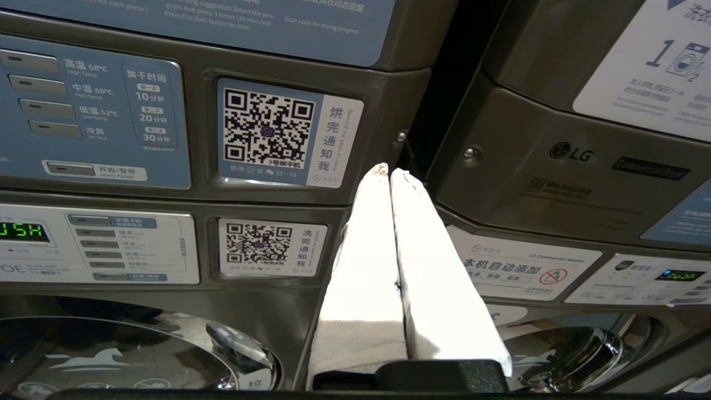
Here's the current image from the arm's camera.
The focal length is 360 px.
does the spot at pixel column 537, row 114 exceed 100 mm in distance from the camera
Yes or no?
yes

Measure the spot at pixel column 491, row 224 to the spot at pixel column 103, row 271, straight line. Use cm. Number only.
37.5

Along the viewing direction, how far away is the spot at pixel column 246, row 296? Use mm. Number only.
420

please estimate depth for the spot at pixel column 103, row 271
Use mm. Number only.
344

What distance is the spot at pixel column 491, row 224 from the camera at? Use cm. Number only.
36.5

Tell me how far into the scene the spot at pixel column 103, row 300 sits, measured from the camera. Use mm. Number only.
397

